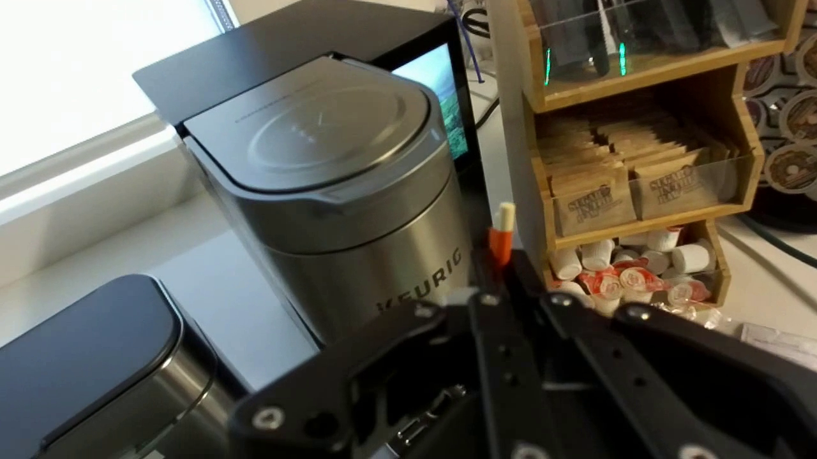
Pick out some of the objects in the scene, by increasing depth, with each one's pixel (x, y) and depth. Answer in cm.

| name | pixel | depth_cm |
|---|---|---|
| silver Keurig coffee maker | [339, 178] | 20.3 |
| silver Keurig coffee maker | [122, 371] | 29.7 |
| wooden organizer shelf | [544, 94] | 32.1 |
| wooden organizer shelf | [717, 94] | 38.5 |
| brown sugar packet | [678, 185] | 39.1 |
| brown sugar packet | [597, 198] | 39.3 |
| coffee pod | [697, 257] | 45.9 |
| coffee pod | [761, 74] | 46.0 |
| wooden organizer shelf | [706, 229] | 46.0 |
| coffee pod | [690, 292] | 47.0 |
| coffee pod | [791, 169] | 47.7 |
| coffee pod | [662, 240] | 48.0 |
| coffee pod | [659, 262] | 48.8 |
| coffee pod | [565, 264] | 49.5 |
| coffee pod | [595, 256] | 49.7 |
| coffee pod | [641, 239] | 50.1 |
| coffee pod | [627, 254] | 51.0 |

